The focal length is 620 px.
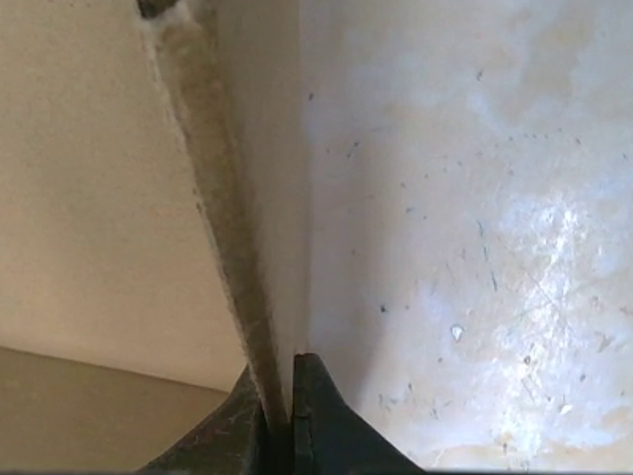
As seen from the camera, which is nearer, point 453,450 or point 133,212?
point 133,212

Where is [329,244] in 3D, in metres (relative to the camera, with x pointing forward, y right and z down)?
(0.214, 0.005, 0.003)

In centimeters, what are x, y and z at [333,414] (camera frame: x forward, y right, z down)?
(10.1, 0.3, 2.9)

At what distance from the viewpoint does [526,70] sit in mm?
194

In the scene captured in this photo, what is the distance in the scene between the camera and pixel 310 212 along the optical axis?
0.696ft

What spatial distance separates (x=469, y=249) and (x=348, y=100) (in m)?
0.062

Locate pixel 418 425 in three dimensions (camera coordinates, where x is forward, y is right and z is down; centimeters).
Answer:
(22.1, 3.7, 6.8)

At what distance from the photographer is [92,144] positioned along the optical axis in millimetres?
174

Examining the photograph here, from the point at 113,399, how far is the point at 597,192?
0.175m

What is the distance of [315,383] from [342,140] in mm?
107

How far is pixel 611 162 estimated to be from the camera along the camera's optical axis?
19.5cm

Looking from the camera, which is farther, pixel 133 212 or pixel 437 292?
pixel 437 292

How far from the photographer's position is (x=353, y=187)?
0.685 feet

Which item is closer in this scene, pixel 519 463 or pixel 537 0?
pixel 537 0

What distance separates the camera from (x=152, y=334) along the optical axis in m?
0.208

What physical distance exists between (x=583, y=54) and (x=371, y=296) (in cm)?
9.9

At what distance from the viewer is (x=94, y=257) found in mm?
194

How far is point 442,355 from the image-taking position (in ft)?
0.704

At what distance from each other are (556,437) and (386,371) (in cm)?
6.3

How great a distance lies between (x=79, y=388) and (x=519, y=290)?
156 millimetres

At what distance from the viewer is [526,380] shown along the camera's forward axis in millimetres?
212
